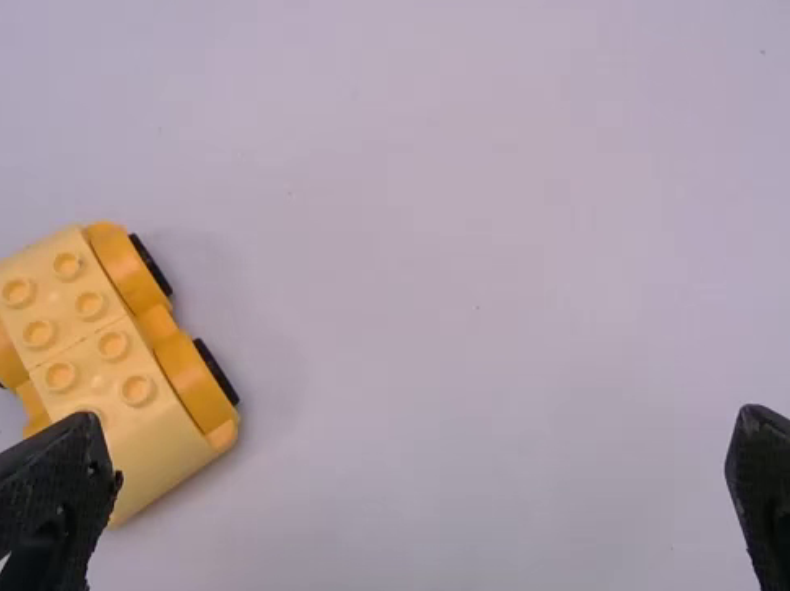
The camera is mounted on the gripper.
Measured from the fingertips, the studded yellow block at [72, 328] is 14.2 centimeters away.
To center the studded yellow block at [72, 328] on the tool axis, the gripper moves 10.5 centimeters to the left and 4.2 centimeters down.
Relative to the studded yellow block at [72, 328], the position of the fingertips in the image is lower.
